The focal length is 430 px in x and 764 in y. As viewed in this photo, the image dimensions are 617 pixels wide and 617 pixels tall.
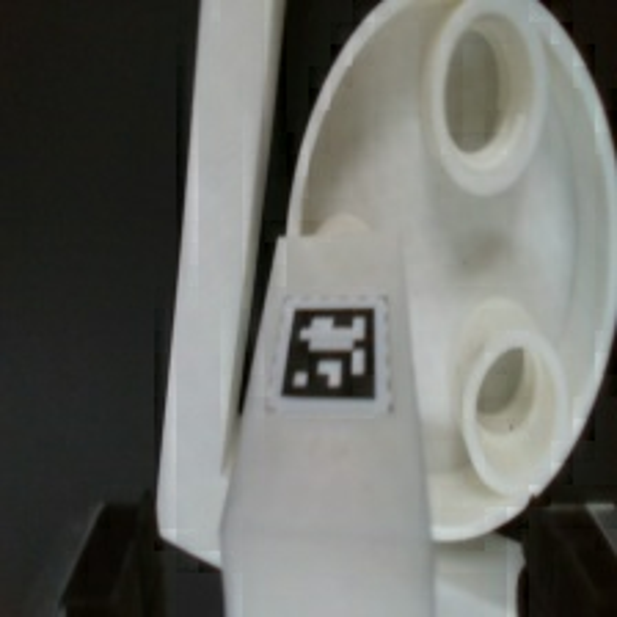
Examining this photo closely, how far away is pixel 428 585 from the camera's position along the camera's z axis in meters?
0.079

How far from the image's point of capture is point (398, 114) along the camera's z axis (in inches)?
5.90

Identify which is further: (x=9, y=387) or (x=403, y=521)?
(x=9, y=387)

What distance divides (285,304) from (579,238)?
4.05 inches

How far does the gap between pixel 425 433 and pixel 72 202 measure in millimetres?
144

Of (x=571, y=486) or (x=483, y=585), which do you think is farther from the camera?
(x=571, y=486)

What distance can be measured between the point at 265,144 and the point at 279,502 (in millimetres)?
80

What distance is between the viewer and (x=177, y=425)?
14.9 centimetres

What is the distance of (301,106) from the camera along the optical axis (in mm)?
157

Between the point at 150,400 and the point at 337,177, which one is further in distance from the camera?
the point at 150,400

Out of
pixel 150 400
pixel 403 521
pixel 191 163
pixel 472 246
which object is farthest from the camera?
pixel 150 400

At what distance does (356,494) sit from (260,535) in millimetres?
18

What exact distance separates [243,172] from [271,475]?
6.6 cm

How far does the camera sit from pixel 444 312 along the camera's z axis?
0.159m

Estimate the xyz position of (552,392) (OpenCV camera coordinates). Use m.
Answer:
(0.078, 0.016, 0.142)

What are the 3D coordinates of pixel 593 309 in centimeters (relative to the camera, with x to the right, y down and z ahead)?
(9.1, 0.1, 14.1)

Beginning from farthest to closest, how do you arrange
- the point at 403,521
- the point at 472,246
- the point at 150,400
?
the point at 150,400 → the point at 472,246 → the point at 403,521

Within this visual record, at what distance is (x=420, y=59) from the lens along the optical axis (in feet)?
0.469

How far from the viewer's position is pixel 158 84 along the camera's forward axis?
0.159 metres

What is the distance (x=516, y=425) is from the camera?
15.6cm

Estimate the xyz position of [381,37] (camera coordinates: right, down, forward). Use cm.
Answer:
(2.2, -4.8, 14.0)

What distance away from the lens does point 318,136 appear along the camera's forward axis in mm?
143

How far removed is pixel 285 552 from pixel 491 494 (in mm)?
101
